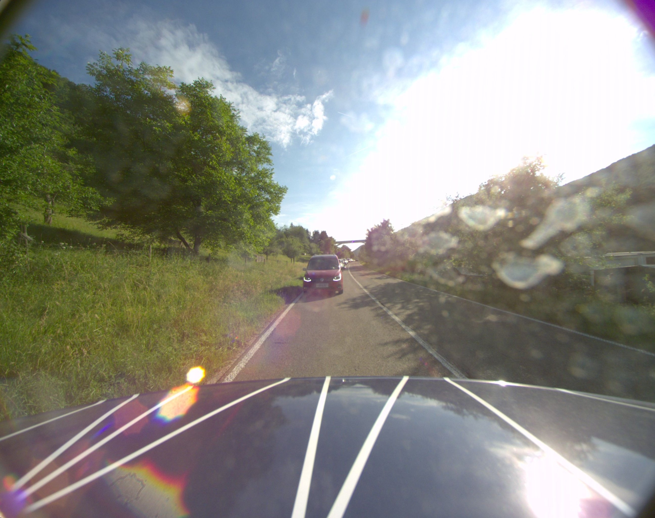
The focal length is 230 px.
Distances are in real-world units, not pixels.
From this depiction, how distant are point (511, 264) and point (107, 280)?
39.3ft

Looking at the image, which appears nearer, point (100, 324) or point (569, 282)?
point (100, 324)

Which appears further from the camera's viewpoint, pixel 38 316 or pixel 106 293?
pixel 106 293

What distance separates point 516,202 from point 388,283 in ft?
24.8

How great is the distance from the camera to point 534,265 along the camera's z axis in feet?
28.8

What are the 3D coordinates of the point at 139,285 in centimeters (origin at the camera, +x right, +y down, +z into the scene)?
(-541, 69, 659)

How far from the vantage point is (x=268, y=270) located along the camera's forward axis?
18.6m

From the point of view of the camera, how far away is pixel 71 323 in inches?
168

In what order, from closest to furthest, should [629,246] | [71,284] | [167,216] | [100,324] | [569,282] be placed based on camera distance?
[100,324], [71,284], [569,282], [167,216], [629,246]

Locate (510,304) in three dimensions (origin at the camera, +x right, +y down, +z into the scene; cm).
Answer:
(527, 124, 666)

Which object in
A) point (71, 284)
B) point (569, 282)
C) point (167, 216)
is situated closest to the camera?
point (71, 284)

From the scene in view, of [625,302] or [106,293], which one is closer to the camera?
[106,293]

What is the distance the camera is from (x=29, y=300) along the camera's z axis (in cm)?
447

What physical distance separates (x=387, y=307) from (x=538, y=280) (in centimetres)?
566

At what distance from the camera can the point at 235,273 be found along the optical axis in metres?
12.4

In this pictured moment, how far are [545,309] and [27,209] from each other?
12530 millimetres

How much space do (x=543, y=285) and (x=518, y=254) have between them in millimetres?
1710

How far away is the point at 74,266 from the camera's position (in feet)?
20.1

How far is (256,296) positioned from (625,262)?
23491mm

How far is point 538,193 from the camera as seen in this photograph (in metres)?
7.94

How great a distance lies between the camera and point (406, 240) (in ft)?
89.6

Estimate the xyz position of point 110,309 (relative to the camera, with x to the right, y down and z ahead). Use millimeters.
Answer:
(-4834, 1054, 5097)

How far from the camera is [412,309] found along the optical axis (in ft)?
23.4
